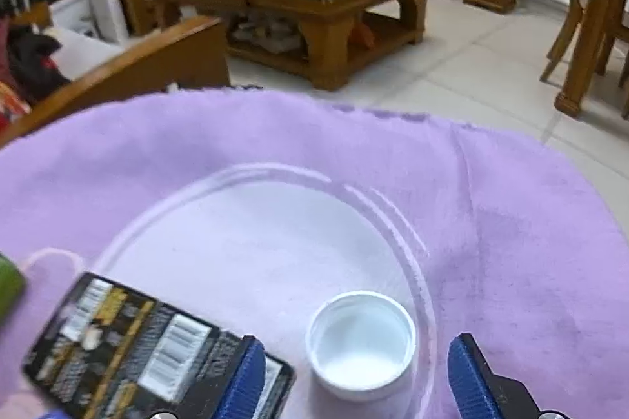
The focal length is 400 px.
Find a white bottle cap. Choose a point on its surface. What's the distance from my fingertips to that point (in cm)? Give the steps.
Where the fingertips would meet: pixel (354, 360), depth ≈ 12.9 cm
White bottle cap: pixel (360, 335), depth ≈ 13.6 cm
Forward = object depth - fingertip depth = 13.6 - 12.9 = 0.7 cm
Right of the fingertips ≈ 0.2 cm
Down from the fingertips ≈ -0.7 cm
Straight-line distance = √(forward² + right² + down²) = √(0.7² + 0.2² + (-0.7)²) = 1.0 cm
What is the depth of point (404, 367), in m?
0.12
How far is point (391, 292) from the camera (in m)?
0.14
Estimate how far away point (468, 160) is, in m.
0.18
